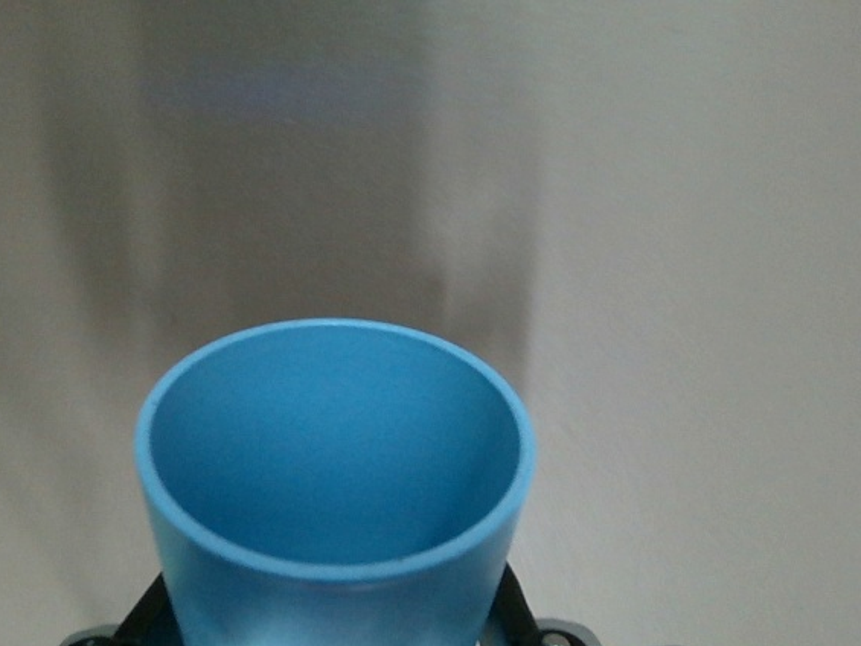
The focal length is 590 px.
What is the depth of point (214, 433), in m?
0.132
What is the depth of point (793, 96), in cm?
16.5
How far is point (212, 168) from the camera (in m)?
0.172
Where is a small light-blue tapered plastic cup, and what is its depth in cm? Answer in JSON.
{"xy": [334, 465], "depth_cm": 15.6}
